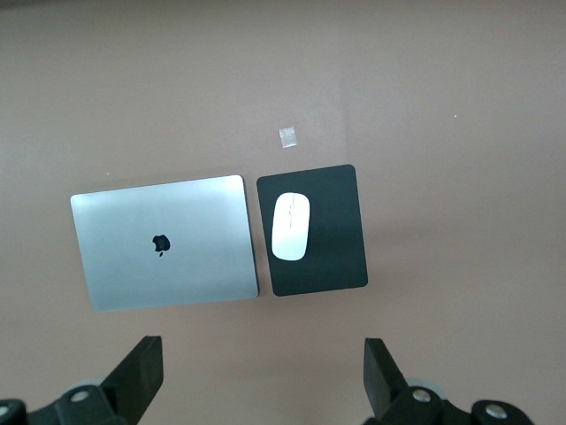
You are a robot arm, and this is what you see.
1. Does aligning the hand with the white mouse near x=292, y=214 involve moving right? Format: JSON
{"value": true}
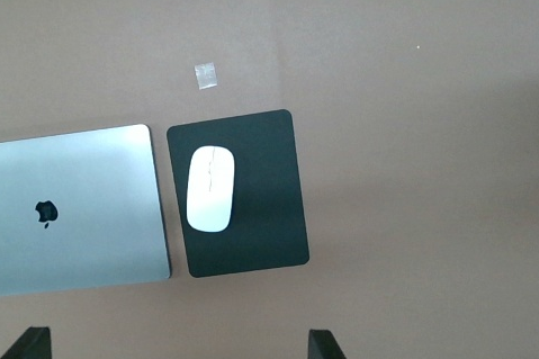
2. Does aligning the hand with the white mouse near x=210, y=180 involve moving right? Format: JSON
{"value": true}
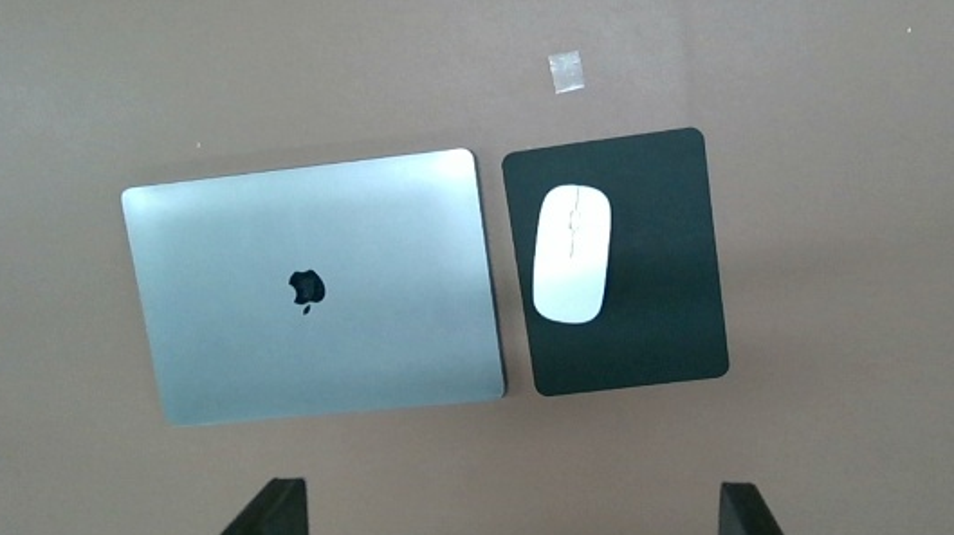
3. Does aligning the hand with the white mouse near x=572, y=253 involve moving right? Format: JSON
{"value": true}
